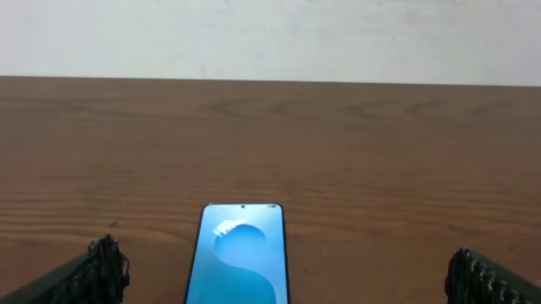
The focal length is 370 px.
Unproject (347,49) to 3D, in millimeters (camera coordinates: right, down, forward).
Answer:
(127, -168, 593)

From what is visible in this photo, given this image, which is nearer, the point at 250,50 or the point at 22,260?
the point at 22,260

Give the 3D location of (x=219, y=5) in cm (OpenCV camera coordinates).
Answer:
(-7.6, -22.1, 54.9)

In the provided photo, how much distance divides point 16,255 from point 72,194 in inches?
2.99

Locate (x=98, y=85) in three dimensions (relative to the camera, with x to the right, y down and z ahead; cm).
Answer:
(-26.7, -10.4, 57.9)

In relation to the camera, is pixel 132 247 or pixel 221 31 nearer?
pixel 132 247

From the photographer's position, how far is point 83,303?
84 mm

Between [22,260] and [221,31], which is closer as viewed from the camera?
[22,260]

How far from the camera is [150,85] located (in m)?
0.586

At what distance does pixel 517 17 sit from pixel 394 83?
22.3cm

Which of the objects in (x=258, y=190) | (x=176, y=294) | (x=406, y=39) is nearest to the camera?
(x=176, y=294)

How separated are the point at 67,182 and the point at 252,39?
33.7cm

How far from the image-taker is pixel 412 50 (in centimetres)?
60.0

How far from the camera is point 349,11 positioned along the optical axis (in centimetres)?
56.1

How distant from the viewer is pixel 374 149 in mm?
453

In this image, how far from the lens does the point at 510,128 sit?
506 millimetres

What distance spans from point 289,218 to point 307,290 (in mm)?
78

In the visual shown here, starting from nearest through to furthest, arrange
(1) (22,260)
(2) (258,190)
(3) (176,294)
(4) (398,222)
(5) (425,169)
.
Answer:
(3) (176,294) → (1) (22,260) → (4) (398,222) → (2) (258,190) → (5) (425,169)

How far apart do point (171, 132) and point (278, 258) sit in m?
0.244

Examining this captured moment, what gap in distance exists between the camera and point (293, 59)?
59.9 centimetres

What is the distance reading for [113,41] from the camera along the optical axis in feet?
1.881

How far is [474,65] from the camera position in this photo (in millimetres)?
620

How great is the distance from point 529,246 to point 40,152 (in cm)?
51.2
